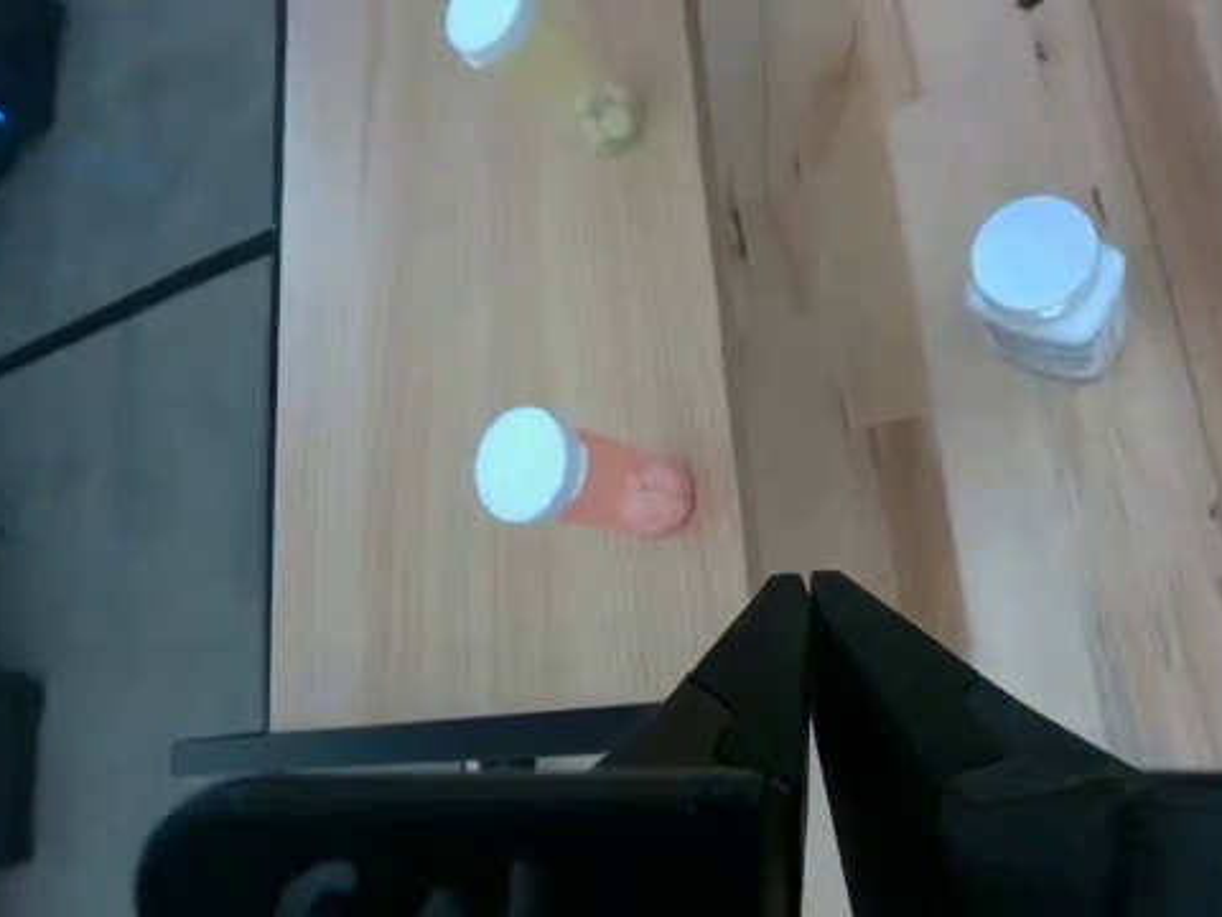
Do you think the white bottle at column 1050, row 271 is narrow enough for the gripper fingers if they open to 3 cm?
No.
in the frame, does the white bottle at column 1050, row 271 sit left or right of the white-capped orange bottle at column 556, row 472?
Right.
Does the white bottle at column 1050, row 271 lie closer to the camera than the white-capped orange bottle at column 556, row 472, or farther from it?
Farther.
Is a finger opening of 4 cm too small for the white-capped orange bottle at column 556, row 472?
No.
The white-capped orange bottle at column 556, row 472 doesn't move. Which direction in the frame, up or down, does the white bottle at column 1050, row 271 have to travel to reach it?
Down.
